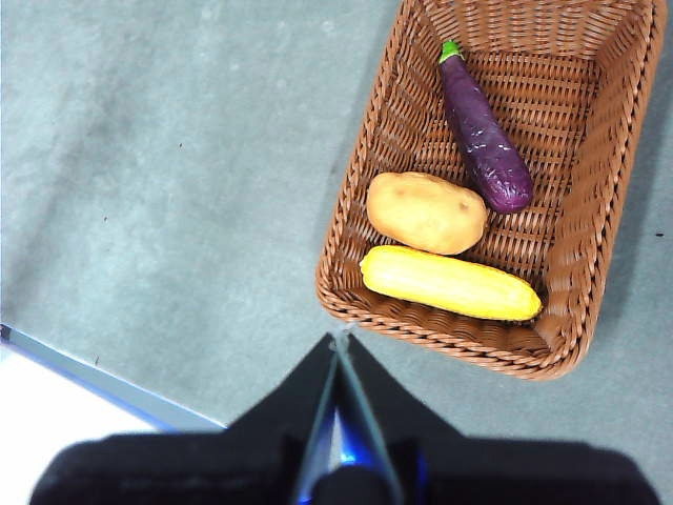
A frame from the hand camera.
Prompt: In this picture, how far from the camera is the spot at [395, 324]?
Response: 13.1 inches.

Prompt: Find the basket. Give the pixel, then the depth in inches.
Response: [589, 209], 12.6 inches

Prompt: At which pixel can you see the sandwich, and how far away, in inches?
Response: Not in view.

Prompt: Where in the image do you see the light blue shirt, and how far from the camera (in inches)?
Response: Light blue shirt not found.

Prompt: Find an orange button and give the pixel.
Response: Orange button not found.

